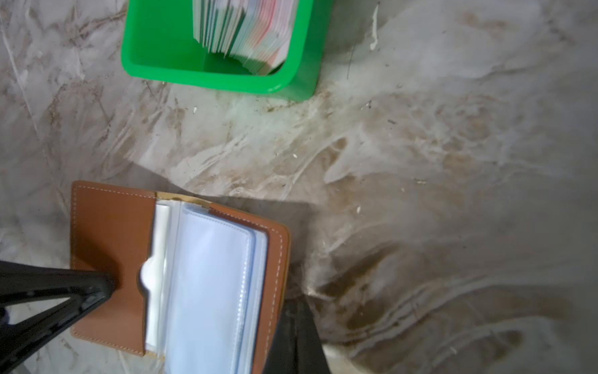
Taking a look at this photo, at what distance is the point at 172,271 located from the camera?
0.135 m

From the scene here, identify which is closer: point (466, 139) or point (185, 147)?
point (466, 139)

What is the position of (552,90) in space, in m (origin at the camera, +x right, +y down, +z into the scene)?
(0.089, -0.032, 0.080)

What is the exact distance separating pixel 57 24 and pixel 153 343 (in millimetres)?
285

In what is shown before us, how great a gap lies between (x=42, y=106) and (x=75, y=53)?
71 millimetres

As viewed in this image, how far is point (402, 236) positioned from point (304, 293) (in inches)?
2.13

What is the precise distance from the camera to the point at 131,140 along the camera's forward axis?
0.168 metres

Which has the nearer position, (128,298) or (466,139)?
(466,139)

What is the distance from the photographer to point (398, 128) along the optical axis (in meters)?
0.099

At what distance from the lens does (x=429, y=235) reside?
0.094 metres

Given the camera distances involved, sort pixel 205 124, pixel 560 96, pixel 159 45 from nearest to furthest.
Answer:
pixel 560 96, pixel 159 45, pixel 205 124

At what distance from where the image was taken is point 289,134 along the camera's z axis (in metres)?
0.118

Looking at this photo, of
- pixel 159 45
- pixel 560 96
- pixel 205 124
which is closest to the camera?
pixel 560 96

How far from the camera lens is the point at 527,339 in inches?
3.25

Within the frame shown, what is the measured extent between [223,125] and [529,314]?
15.8cm

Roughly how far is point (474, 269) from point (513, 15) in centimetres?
9.0

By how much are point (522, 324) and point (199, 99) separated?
18.3 cm

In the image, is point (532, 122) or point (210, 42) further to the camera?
point (210, 42)

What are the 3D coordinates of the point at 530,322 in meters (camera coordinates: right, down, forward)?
(0.082, 0.045, 0.082)

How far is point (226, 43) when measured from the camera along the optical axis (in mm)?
114

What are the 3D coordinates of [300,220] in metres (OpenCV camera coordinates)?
(0.000, 0.016, 0.116)

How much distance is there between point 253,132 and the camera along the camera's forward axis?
0.417 feet

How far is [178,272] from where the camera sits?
0.128 meters
